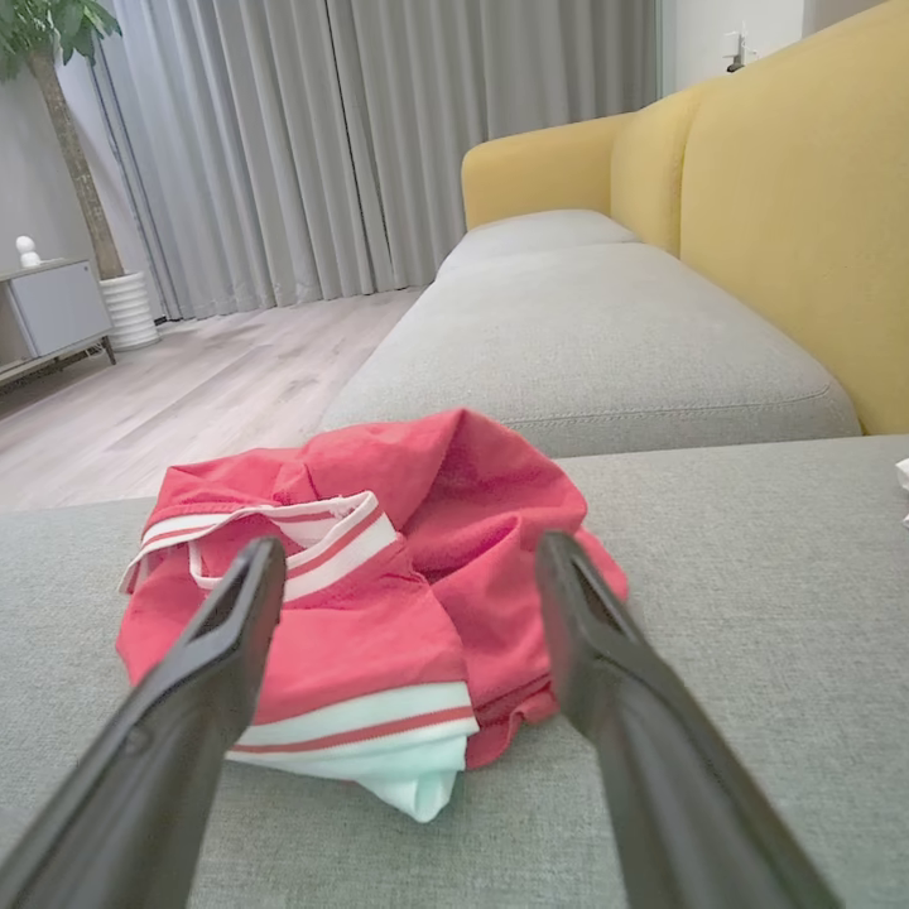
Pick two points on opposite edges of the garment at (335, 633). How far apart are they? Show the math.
Real span ~ 15.1 cm
Endpoints: (258, 764), (470, 410)
Apparent span = sqrt((470 - 258)**2 + (764 - 410)**2) = 413 px
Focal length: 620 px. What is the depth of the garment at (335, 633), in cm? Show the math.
Distance = focal length * real span / apparent span = 620 * 15.1 / 413 = 22.7 cm
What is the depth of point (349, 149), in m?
3.37
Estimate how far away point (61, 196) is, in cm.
315.7
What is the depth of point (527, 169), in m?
2.63
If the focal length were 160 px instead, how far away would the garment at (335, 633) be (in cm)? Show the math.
Distance = focal length * real span / apparent span = 160 * 15.1 / 413 = 5.8 cm
